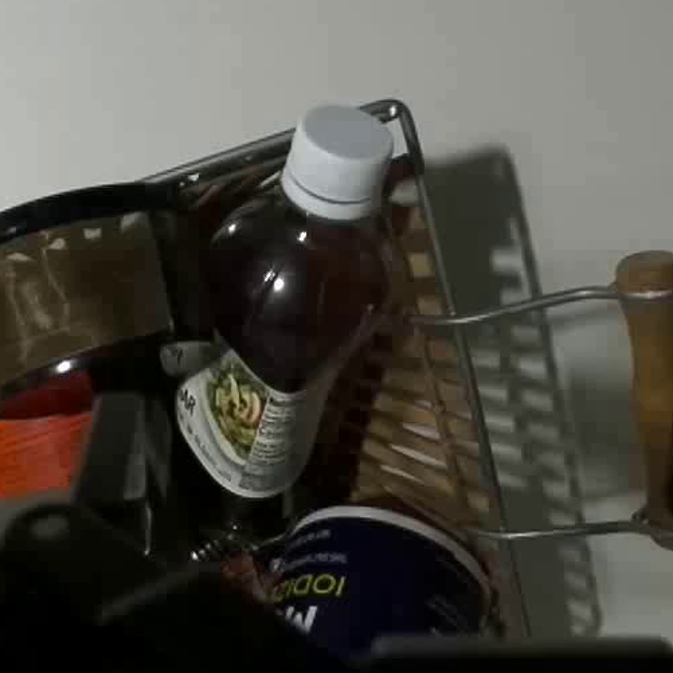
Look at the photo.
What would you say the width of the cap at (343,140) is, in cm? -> Something like 2.9 cm.
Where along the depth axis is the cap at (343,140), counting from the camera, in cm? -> That's 29.4 cm.
